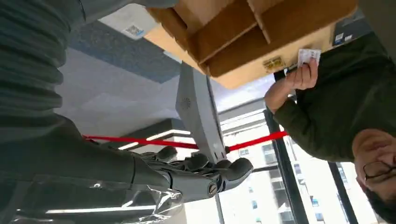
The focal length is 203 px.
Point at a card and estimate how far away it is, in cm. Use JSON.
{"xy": [308, 56], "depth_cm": 58.9}
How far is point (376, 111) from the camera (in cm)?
68.6
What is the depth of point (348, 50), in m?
0.751
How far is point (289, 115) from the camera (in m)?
0.807
